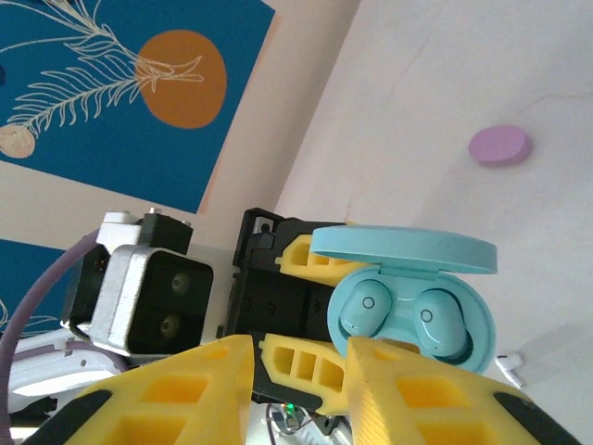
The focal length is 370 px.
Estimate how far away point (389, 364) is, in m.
0.073
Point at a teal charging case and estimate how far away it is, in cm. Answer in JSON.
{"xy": [412, 260], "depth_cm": 10.1}
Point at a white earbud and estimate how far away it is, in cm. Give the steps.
Location: (507, 363)
Edges: (505, 374), (523, 361)
Size in the image = √((523 − 505)² + (374 − 361)²) = 22 px
Physical size ≈ 2.1 cm
Depth = focal length × physical size / size in the image = 370 × 2.1 / 22 = 35.3 cm
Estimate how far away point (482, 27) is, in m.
0.470
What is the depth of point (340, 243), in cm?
11.0
